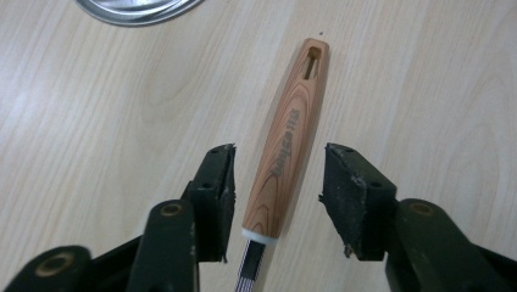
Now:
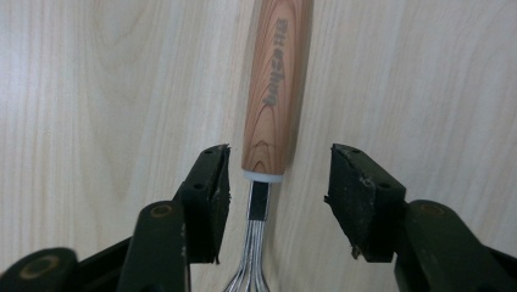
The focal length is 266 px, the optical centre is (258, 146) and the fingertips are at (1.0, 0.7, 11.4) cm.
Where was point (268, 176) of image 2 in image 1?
[264, 238]
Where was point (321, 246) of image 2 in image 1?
out of view
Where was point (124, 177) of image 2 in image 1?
[135, 216]
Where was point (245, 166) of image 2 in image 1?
[246, 224]
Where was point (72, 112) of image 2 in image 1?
[107, 152]
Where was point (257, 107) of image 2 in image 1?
[265, 176]
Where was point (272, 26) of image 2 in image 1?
[287, 113]
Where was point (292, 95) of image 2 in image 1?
[295, 171]
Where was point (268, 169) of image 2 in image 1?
[266, 231]
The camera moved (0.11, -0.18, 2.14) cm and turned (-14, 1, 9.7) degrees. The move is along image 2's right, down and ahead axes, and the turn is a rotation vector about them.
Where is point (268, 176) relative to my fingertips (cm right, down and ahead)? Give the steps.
Match in image 1: (264, 238)
Lens distortion: small
With the camera's turn undone = (264, 238) rotated by (14, -1, -9.7) degrees = (268, 168)
Shift in y = 168 - 176 = -8 px, too small to triangulate
Depth by eye ≈ 12.6 cm
Right of the camera = (x - centre x) · depth / focal length = (268 - 258) · 12.6 / 266 = 0.5 cm
Down from the camera = (y - centre y) · depth / focal length = (176 - 146) · 12.6 / 266 = 1.4 cm
From the fingertips = (right, down, depth) - fingertips = (0.5, 1.4, 12.6) - (1.0, 0.7, 11.4) = (-0.5, 0.7, 1.2) cm
Between the fingers? maybe
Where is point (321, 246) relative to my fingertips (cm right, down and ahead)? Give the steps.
Match in image 1: out of view, so can't triangulate
Depth by eye ≈ 14.5 cm
Right of the camera = (x - centre x) · depth / focal length = (321 - 258) · 14.5 / 266 = 3.4 cm
Down from the camera = (y - centre y) · depth / focal length = (246 - 146) · 14.5 / 266 = 5.5 cm
From the fingertips = (right, down, depth) - fingertips = (3.4, 5.5, 14.5) - (1.0, 0.7, 11.4) = (2.4, 4.8, 3.1) cm
Between the fingers? no
